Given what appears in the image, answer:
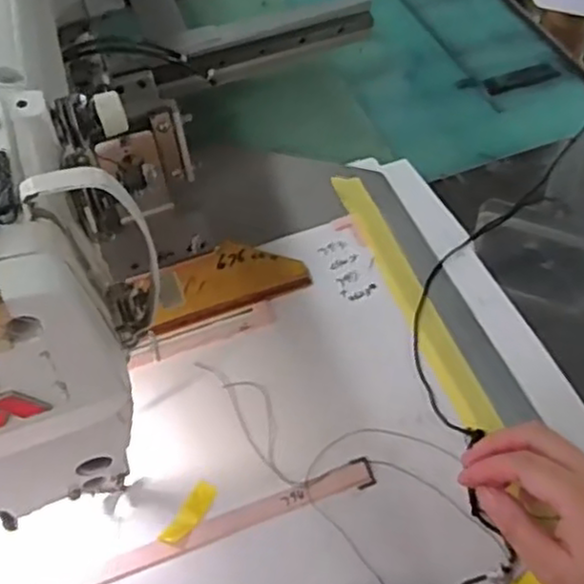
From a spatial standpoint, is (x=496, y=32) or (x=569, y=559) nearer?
(x=569, y=559)

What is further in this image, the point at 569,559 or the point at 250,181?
the point at 250,181

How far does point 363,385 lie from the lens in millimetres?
499

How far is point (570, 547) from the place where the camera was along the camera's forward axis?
1.264ft

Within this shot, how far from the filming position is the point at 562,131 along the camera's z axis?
24.74 inches

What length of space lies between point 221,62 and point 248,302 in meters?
0.248

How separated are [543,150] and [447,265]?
0.153m

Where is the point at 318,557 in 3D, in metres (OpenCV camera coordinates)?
(0.016, 0.159, 0.440)

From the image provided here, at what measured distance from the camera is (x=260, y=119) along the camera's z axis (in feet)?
2.102

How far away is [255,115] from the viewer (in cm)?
64.3

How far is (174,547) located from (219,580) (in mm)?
34

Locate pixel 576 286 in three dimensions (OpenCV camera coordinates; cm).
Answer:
(21.5, -0.5, 53.9)

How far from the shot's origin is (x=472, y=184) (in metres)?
0.601

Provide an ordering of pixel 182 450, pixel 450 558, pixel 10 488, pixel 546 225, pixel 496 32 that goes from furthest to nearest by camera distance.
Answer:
pixel 496 32 → pixel 546 225 → pixel 182 450 → pixel 450 558 → pixel 10 488

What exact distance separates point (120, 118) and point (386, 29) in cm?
48.1

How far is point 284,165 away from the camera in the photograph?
2.015ft

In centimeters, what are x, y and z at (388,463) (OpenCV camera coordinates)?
(6.2, 10.9, 46.8)

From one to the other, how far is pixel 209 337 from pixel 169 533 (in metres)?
0.139

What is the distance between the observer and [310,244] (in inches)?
22.36

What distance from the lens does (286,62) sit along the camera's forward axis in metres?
0.674

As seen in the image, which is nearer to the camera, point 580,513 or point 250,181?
point 580,513

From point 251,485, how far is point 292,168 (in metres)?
0.276

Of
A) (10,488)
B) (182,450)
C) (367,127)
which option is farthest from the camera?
(367,127)
